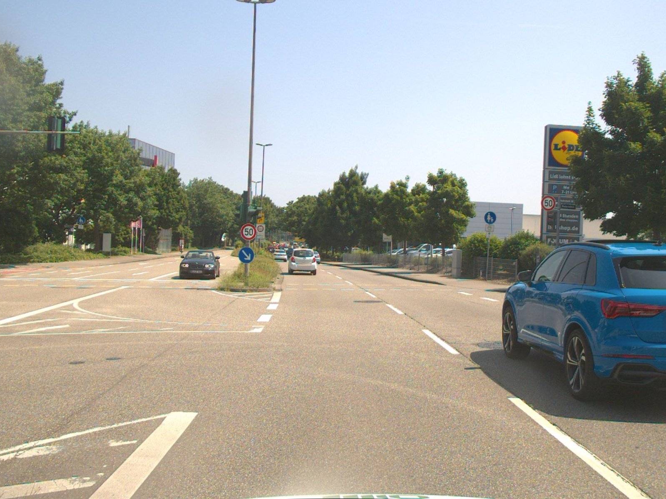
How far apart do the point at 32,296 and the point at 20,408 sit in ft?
47.4

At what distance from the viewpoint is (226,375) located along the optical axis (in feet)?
26.6

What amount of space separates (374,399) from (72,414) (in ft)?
9.34

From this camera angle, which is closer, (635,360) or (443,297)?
(635,360)

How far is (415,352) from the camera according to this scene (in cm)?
987

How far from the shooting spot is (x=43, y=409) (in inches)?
246

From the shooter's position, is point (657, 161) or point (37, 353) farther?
point (657, 161)

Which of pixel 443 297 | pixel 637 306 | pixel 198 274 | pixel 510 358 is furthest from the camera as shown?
pixel 198 274

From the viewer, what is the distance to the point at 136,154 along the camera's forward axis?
75393mm

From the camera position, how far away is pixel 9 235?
5523 centimetres

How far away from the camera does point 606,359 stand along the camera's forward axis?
6293 millimetres

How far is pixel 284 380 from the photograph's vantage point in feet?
25.3

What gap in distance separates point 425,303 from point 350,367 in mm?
10155

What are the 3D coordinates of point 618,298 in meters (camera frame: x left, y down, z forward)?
(-2.67, 0.44, 6.25)

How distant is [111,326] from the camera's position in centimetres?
1290

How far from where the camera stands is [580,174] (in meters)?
26.8

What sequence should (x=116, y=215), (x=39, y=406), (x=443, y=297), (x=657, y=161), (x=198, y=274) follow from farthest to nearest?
(x=116, y=215) → (x=198, y=274) → (x=657, y=161) → (x=443, y=297) → (x=39, y=406)

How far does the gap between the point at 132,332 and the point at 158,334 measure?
0.56m

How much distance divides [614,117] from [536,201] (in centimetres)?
426

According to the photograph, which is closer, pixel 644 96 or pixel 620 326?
pixel 620 326

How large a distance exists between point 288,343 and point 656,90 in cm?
2126

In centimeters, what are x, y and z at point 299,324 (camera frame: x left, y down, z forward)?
(67, 142, 1329)

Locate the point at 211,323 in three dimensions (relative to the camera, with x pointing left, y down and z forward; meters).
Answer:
(2.43, 1.41, 13.49)
